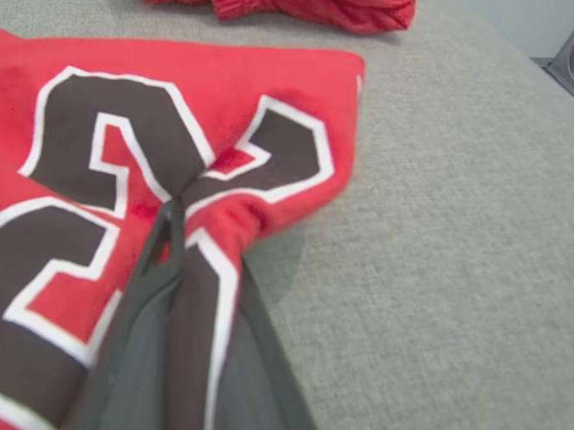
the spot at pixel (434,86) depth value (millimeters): 218
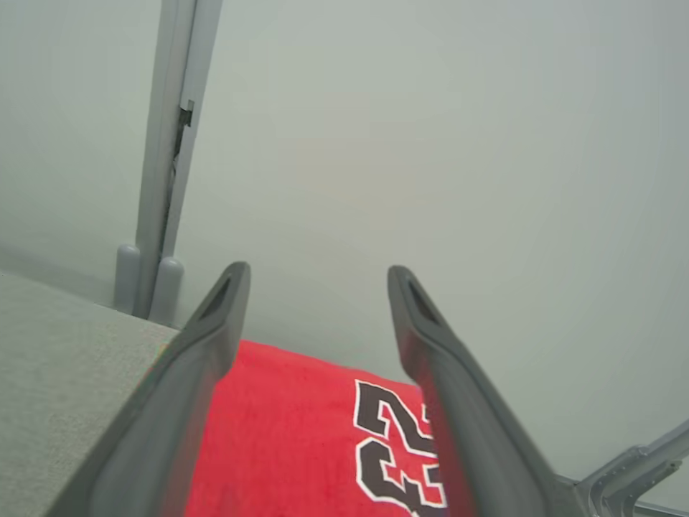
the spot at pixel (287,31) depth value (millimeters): 412
